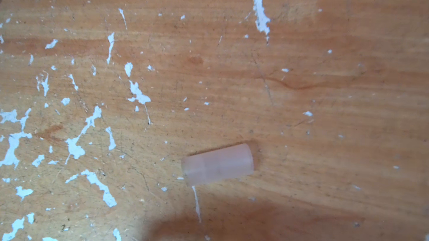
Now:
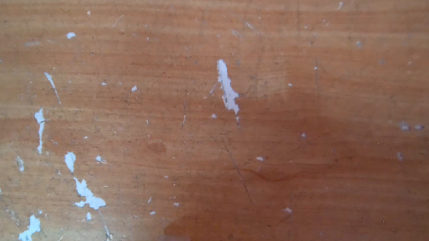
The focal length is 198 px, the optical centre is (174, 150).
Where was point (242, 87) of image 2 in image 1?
[274, 13]
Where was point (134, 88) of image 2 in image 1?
[182, 17]
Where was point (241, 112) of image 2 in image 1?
[271, 33]
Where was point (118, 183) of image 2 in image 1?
[162, 85]
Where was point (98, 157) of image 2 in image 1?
[149, 66]
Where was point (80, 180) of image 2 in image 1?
[133, 82]
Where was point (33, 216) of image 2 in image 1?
[97, 106]
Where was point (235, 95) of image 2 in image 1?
[267, 19]
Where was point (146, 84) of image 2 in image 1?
[193, 13]
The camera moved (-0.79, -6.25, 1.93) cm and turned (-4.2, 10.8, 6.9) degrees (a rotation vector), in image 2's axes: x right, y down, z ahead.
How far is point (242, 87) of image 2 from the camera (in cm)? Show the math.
In image 1: (274, 13)
Lens distortion: small, but non-square pixels can throw off triangulation
Depth: about 10.5 cm
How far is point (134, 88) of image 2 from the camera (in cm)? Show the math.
In image 1: (182, 17)
Lens distortion: small, but non-square pixels can throw off triangulation
Depth: about 10.7 cm
